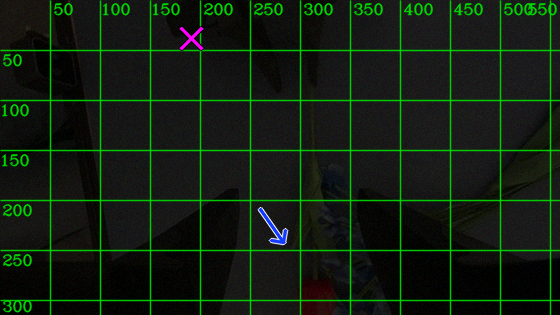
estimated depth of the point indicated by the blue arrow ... 28.0 centimetres
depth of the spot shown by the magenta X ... 30.8 centimetres
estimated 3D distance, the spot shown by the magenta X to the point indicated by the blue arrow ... 23.7 centimetres
